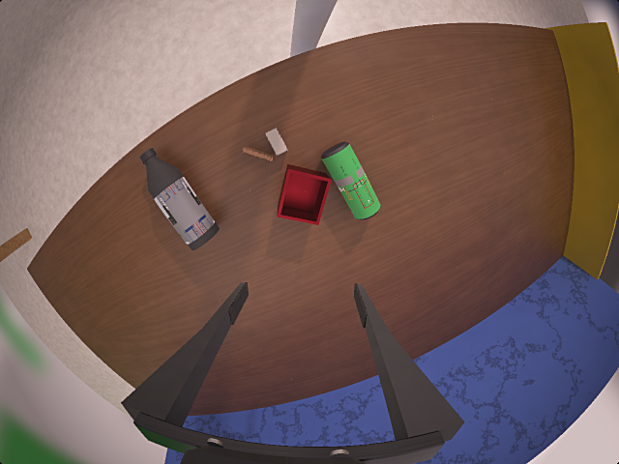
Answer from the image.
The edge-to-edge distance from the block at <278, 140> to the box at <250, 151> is 6 mm.
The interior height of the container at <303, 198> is 51 mm.
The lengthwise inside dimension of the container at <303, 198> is 70 mm.
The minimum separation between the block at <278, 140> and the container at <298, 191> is 23 mm.
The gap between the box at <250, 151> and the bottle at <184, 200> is 112 mm.
